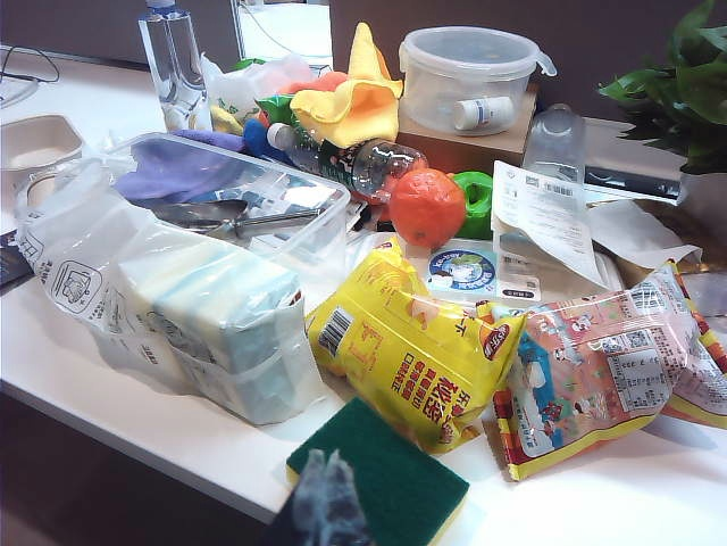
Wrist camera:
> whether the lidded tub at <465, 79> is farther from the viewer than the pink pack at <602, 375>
Yes.
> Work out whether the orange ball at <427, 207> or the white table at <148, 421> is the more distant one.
The orange ball is the more distant one.
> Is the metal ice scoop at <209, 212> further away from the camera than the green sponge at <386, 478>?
Yes.
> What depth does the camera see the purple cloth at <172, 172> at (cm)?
Looks like 65.0 cm.
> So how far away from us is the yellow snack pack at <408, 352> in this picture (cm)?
Around 36.2 cm.
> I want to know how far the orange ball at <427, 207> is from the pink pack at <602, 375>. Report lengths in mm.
It comes to 207 mm.
